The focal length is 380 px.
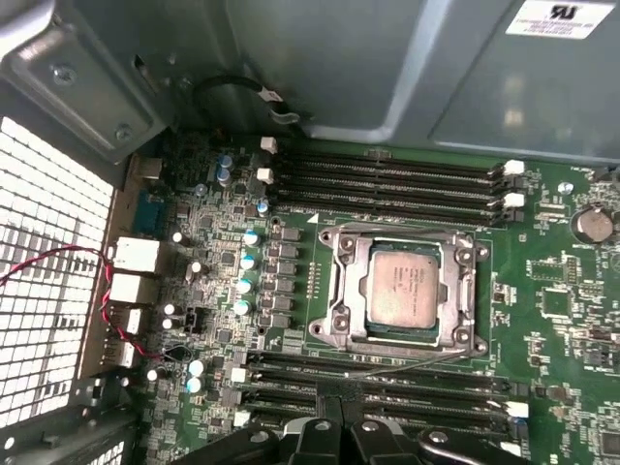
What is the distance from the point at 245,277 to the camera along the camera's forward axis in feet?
0.76

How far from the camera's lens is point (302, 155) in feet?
0.80

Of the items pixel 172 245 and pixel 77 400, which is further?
pixel 172 245

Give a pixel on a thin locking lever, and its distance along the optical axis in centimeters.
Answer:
[407,366], 21.7 centimeters

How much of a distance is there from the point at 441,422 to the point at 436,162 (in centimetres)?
15.3

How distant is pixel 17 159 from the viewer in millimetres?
141

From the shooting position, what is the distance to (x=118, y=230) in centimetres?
21.2

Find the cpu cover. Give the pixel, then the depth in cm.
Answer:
[455,291], 22.0 cm

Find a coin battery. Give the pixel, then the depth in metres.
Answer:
(592, 225), 0.227 metres

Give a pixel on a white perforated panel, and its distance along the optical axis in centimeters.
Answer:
(40,291), 15.9 centimeters

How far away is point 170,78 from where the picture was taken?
0.629 ft

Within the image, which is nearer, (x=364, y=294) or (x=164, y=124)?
(x=164, y=124)

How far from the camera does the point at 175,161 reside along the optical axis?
0.813 ft

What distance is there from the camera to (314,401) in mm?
211

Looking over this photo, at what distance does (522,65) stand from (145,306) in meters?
0.23

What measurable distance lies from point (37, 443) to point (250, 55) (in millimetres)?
195

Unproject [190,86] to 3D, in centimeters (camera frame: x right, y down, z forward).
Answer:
(-6.3, -8.0, 20.1)

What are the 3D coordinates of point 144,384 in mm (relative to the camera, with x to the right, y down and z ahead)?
(-95, 84, 219)

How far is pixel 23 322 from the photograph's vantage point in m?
0.15

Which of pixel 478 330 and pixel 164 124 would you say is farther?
pixel 478 330

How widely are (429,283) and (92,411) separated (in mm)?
196
